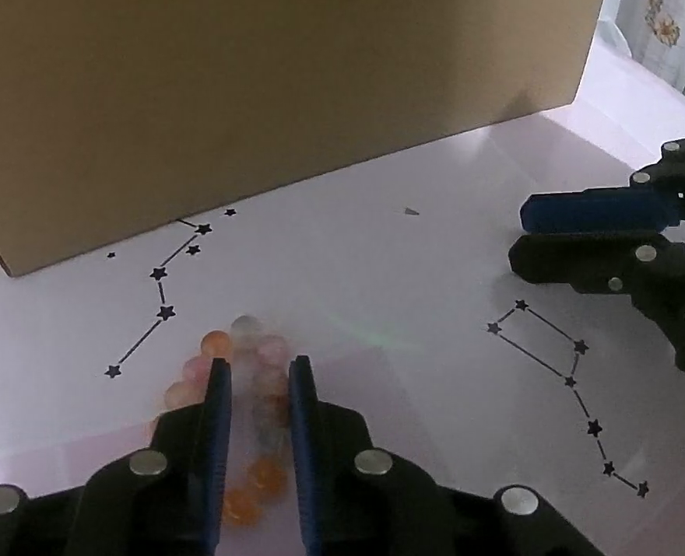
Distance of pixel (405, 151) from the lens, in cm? 20.0 centimeters
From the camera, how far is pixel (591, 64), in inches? 11.7 inches
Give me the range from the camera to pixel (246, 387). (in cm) 12.4 centimeters
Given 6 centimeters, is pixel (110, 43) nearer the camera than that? no
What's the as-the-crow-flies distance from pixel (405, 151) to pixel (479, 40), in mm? 58 millimeters
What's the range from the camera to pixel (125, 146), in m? 0.130 meters
